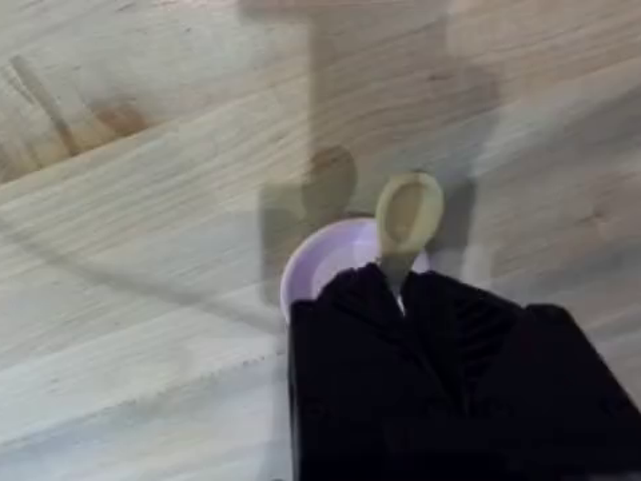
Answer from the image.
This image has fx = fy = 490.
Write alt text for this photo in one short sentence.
A gripper with a pale spoon above a small pinkish dish.
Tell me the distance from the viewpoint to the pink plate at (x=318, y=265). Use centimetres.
around 24.6 centimetres
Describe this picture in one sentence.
A black gripper holds a pale yellowish spoon over a round, light purple-pink dish on a wood-grain surface.
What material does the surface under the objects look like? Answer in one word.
Wood
